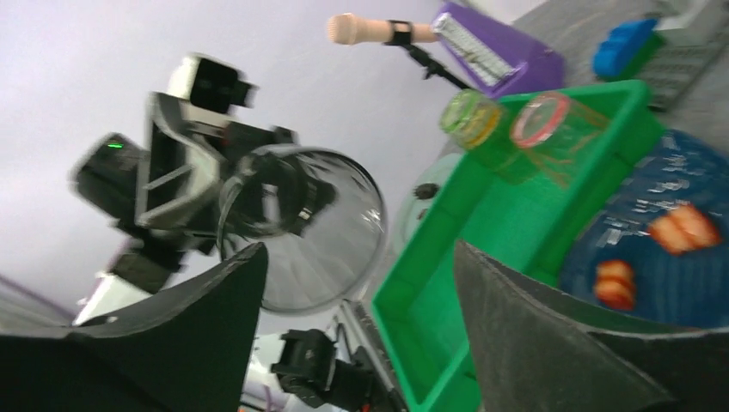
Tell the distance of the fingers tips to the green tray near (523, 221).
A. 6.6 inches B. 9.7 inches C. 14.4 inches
C.
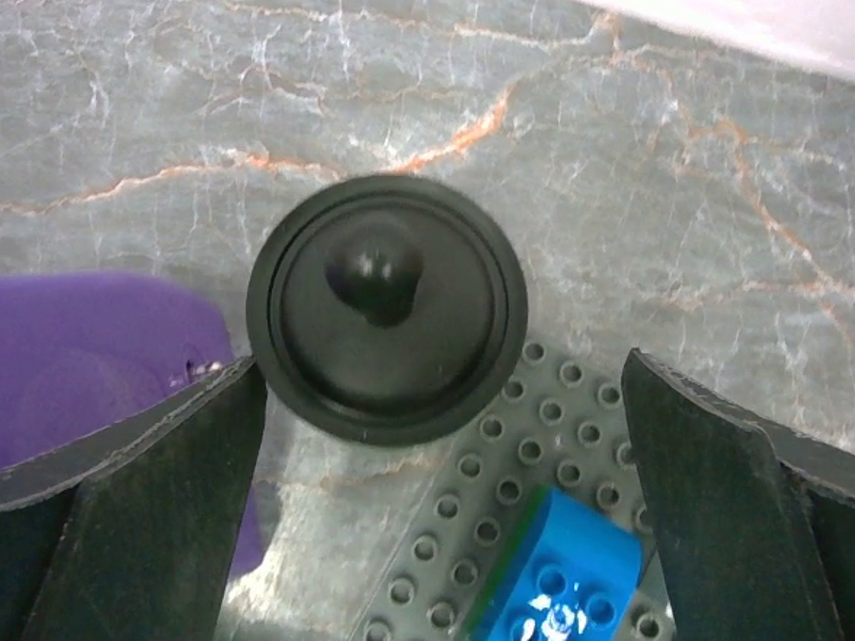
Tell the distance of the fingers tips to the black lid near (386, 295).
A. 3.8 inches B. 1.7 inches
B.
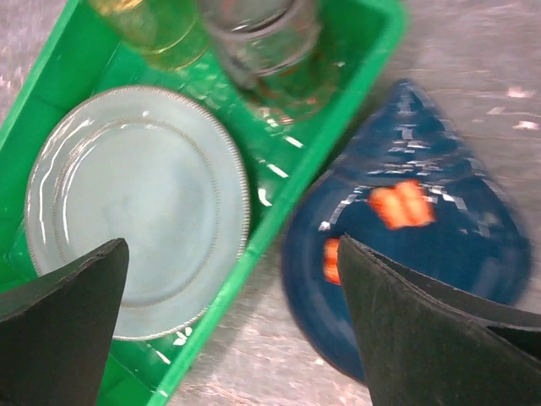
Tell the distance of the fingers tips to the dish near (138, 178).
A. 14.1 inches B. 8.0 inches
B.
